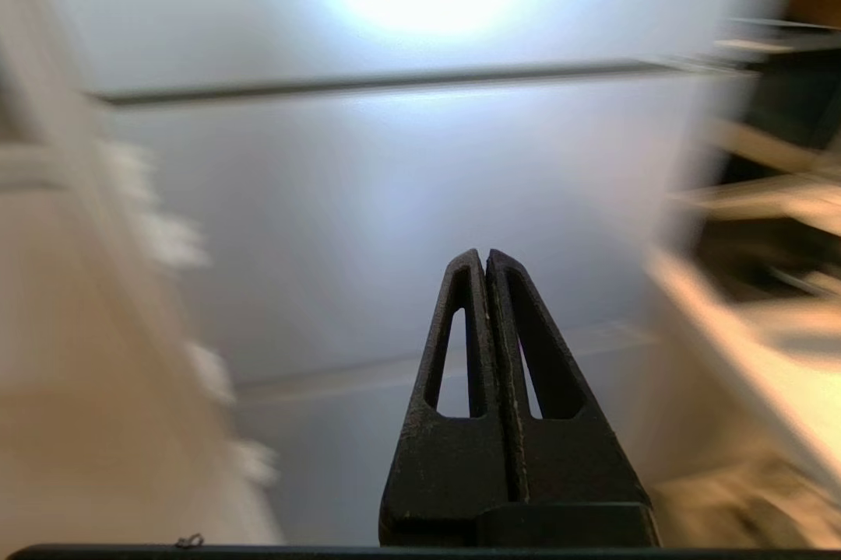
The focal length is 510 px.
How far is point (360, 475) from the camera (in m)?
0.80
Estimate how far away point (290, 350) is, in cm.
61.0
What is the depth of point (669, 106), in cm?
51.1
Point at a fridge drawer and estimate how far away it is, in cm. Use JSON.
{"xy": [150, 43], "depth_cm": 37.0}
